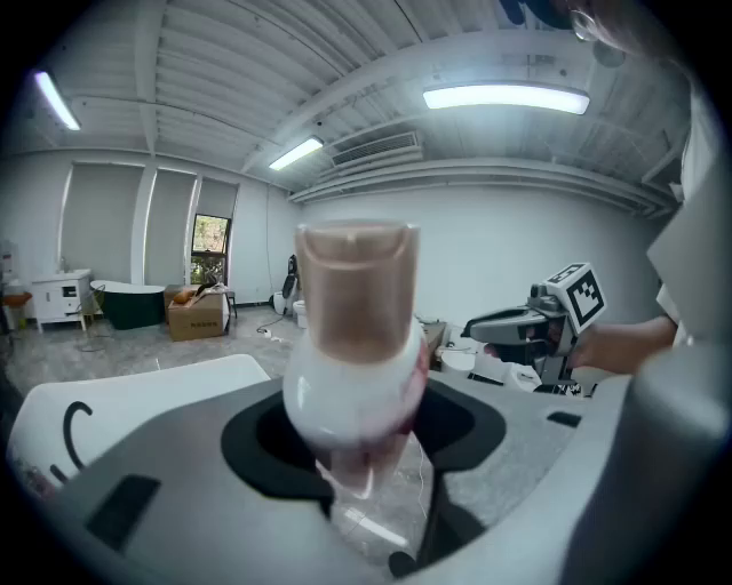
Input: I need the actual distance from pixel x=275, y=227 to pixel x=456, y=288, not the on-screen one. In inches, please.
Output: About 157.7 in
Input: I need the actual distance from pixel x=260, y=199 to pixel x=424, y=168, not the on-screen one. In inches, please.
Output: About 137.4 in
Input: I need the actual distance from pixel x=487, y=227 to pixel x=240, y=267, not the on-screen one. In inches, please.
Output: About 181.2 in
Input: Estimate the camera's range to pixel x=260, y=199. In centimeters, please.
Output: About 332.2 cm
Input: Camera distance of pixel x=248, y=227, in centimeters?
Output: About 330.5 cm
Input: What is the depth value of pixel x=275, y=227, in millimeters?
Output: About 3740 mm
